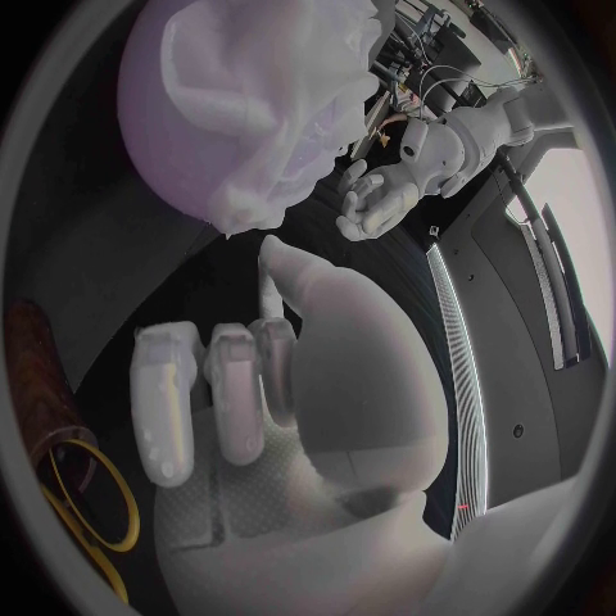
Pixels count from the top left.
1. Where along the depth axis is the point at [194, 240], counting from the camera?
245 millimetres, roughly.
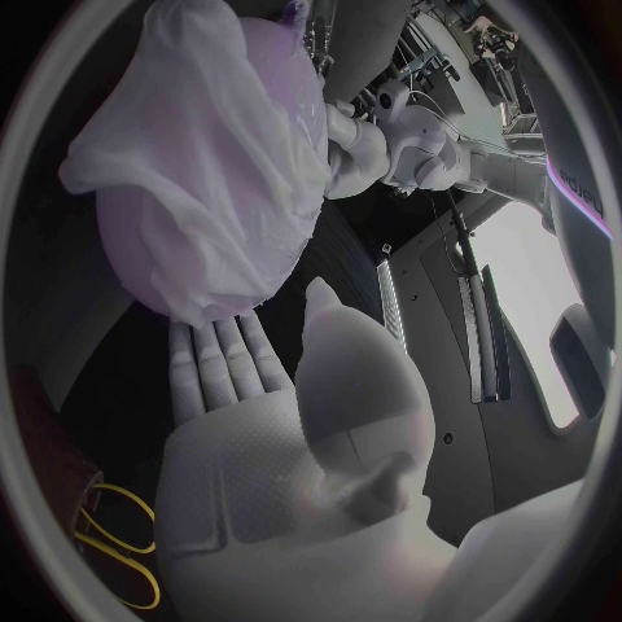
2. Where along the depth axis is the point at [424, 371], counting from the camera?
1339 millimetres, roughly.
